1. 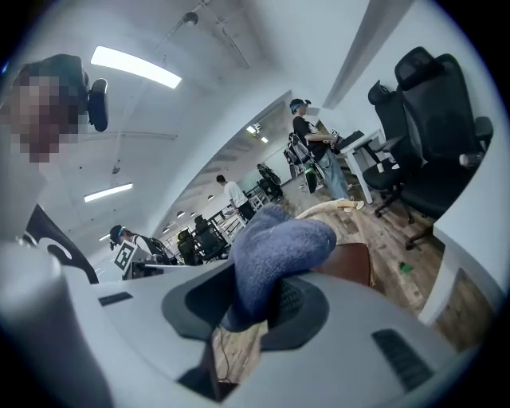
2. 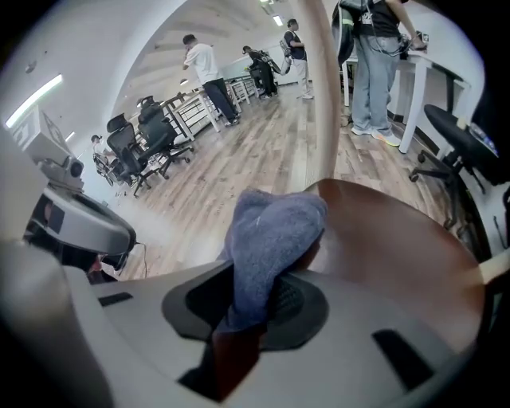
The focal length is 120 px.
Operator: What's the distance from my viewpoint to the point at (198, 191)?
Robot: 3.4 ft
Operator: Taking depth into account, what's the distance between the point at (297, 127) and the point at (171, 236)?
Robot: 5.1 ft
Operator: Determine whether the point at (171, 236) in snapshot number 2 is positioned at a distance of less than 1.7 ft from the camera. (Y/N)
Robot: N
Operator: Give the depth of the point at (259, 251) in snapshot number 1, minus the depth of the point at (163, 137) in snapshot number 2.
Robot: -3.6 ft
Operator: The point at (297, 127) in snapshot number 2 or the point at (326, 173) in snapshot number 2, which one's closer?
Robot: The point at (326, 173) in snapshot number 2
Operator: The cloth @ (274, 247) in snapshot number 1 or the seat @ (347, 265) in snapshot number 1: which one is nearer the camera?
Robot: The cloth
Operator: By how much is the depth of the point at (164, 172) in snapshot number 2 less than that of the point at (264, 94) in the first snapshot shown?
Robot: 1.2 ft
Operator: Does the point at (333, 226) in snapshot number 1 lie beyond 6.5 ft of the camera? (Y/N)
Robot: N
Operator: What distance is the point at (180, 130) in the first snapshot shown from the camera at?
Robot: 8.5 ft
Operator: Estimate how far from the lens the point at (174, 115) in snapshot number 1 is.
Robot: 7.0 ft
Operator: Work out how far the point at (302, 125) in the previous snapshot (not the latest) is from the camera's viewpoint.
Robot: 4.2 ft
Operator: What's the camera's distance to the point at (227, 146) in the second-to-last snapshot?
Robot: 8.3 ft
